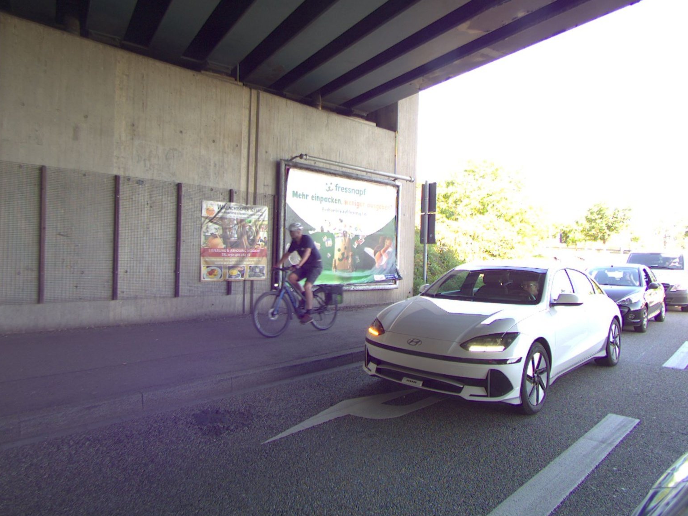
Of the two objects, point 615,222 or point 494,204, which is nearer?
point 615,222

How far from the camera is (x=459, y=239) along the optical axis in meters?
49.8

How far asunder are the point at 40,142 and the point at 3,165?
0.59m

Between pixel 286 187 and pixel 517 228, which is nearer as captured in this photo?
pixel 286 187

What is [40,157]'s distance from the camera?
6.46 metres

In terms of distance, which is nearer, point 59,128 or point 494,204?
point 59,128

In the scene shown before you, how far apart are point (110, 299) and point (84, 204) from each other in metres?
1.55

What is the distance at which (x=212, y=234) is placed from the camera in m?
8.37

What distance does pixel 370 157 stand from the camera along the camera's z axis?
11292mm

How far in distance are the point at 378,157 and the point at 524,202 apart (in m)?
47.2

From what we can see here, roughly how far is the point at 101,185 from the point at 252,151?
3016mm

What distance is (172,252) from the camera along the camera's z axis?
7899 millimetres

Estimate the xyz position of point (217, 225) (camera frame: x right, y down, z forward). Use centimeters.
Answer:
(-244, -61, 847)

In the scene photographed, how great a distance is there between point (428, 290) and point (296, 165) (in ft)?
15.6

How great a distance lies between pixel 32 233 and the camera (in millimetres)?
6427

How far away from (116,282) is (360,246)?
222 inches

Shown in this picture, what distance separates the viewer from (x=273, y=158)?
9.32m

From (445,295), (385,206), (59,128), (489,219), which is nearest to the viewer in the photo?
(445,295)

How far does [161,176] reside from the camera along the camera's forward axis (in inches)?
304

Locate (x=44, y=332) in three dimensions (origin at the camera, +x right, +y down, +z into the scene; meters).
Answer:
(-4.38, 1.05, 6.35)

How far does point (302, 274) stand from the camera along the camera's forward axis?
25.1 ft

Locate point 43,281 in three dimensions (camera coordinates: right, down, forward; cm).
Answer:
(-452, 33, 651)

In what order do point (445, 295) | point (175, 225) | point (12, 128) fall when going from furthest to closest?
point (175, 225), point (12, 128), point (445, 295)
